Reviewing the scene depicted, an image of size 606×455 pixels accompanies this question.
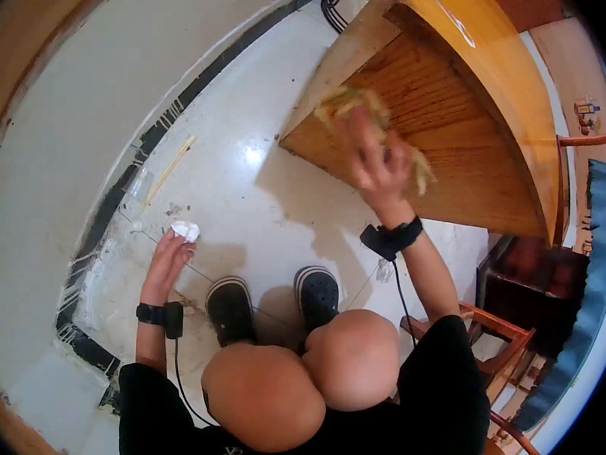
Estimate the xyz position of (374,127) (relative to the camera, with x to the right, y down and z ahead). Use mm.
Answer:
(77, -103, 221)

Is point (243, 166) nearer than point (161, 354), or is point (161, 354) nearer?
point (161, 354)

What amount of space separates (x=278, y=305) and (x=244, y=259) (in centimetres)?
15.0

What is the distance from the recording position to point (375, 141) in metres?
0.231

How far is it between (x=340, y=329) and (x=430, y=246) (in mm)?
207

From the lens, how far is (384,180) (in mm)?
263

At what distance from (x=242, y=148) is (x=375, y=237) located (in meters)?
0.365

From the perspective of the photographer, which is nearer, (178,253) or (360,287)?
(178,253)

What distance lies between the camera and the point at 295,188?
58.0 centimetres

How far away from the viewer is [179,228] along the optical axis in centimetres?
36.9

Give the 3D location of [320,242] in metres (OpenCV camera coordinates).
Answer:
(0.045, 0.039, 0.612)

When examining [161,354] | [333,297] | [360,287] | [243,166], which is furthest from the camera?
[360,287]

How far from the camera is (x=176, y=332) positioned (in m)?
0.349

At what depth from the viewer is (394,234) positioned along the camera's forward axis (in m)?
0.340

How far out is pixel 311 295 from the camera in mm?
567

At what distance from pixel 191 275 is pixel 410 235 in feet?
1.625

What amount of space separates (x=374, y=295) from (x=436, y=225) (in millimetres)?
389

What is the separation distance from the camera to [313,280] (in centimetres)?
56.6

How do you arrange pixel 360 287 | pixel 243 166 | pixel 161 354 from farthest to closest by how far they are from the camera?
1. pixel 360 287
2. pixel 243 166
3. pixel 161 354

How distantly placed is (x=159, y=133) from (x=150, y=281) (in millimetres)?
334

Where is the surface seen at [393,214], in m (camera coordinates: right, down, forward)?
(0.132, -0.018, 0.321)

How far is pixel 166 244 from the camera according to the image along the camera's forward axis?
374mm
